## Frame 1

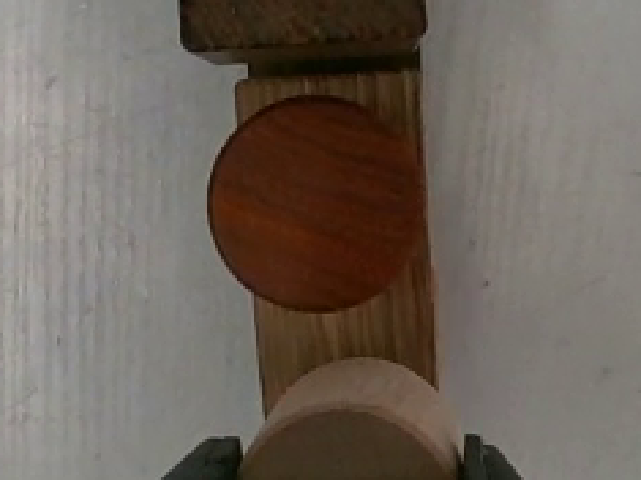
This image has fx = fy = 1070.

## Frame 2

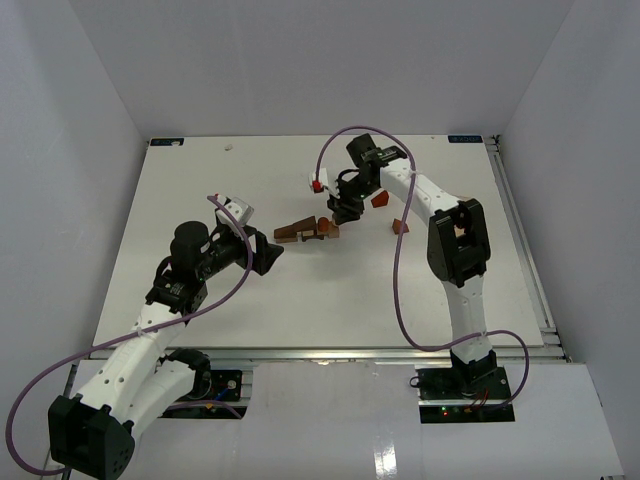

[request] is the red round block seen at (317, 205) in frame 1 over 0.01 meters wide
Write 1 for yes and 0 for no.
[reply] 1
